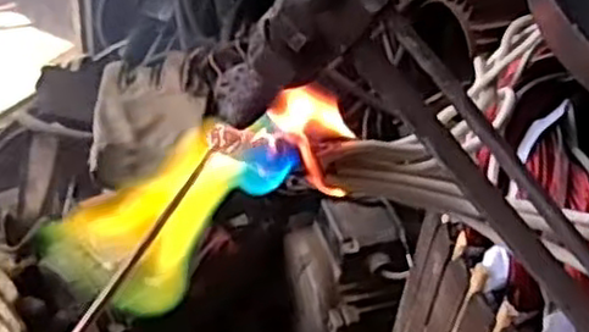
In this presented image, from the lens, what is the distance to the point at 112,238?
911mm

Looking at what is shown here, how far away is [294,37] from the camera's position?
0.232 metres

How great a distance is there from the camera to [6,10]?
1479 millimetres

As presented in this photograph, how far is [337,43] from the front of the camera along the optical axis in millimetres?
230

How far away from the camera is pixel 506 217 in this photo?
225 mm

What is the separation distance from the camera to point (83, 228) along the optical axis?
0.921m

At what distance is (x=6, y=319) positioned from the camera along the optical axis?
2.918 ft

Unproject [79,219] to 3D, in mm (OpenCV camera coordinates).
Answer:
(-234, 57, 925)

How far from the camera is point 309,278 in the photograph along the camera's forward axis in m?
0.961

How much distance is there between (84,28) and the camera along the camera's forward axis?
118.5 cm

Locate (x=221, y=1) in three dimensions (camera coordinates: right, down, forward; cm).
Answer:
(-10.0, -22.5, 114.5)
